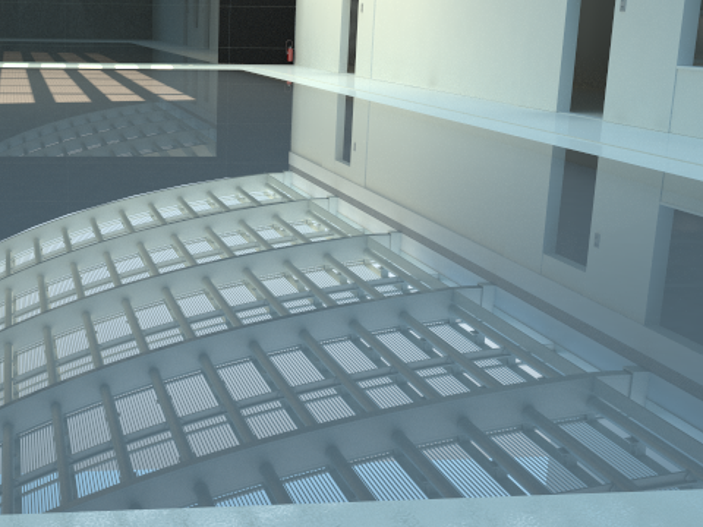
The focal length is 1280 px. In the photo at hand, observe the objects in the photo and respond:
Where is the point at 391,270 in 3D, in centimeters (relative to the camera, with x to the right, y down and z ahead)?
(24, 5, 800)

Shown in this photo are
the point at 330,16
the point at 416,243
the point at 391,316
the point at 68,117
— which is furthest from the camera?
the point at 330,16

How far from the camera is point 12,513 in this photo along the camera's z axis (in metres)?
3.78

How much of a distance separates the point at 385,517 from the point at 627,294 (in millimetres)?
3941

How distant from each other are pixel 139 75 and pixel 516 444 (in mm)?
29762

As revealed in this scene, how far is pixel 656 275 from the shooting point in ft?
26.7

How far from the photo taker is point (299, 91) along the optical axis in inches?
1084

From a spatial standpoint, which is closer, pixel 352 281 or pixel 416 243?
pixel 352 281

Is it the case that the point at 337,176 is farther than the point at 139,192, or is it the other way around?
the point at 337,176

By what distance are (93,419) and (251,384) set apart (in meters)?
0.81

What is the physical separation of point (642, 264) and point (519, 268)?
868 millimetres

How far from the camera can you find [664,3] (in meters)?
18.8

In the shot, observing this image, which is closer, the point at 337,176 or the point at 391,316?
the point at 391,316

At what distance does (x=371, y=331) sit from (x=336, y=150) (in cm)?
914

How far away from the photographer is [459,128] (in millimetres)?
19034

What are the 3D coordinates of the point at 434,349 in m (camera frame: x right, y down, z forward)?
(0.38, 0.41, 6.08)

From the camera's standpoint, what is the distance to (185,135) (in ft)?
54.9

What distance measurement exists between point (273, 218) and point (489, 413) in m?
5.04

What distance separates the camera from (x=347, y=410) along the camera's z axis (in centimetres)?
503

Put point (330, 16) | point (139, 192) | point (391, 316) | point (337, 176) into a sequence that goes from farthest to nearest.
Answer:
point (330, 16) > point (337, 176) > point (139, 192) > point (391, 316)

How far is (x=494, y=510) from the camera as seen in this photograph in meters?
4.03

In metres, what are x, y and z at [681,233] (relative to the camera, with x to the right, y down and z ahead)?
(2.41, -0.19, 9.87)

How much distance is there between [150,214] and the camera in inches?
390
